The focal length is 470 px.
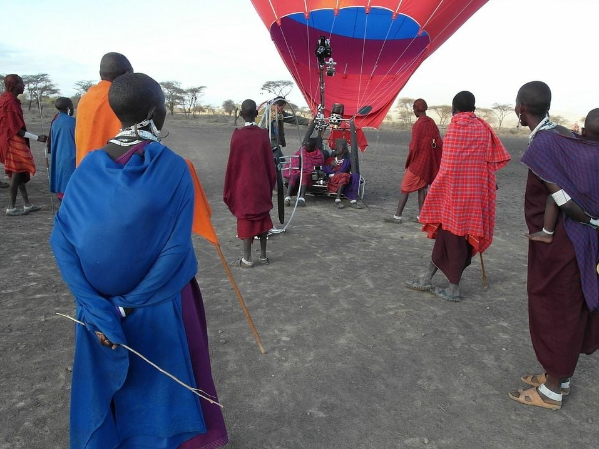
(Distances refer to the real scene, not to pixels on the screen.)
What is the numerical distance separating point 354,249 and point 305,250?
2.08 feet

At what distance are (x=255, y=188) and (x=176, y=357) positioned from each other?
3.35 metres

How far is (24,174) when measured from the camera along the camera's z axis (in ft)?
23.0

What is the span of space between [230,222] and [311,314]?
345 cm

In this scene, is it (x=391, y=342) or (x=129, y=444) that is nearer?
(x=129, y=444)

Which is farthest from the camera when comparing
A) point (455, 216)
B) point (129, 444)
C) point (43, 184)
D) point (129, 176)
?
point (43, 184)

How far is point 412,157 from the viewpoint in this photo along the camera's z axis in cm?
743

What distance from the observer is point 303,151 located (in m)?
8.83

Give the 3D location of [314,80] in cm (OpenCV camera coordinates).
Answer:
(38, -355, 1153)

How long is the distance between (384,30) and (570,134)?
8.65m

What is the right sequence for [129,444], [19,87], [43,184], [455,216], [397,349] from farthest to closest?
[43,184] → [19,87] → [455,216] → [397,349] → [129,444]

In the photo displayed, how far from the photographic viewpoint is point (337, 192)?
862cm

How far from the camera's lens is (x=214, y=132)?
26.3 m

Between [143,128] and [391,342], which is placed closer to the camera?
[143,128]

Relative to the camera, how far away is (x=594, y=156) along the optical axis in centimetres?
254

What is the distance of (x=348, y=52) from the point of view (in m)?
11.2

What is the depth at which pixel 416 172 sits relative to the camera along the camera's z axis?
7.36 metres

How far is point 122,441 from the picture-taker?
196cm

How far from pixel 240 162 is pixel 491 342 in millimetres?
3069

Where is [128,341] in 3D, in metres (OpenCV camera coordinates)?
(-0.66, 0.45, 1.84)

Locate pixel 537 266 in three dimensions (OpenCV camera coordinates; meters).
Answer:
(1.45, 0.26, 2.80)

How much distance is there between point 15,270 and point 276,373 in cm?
331

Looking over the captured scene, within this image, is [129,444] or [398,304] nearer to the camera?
[129,444]
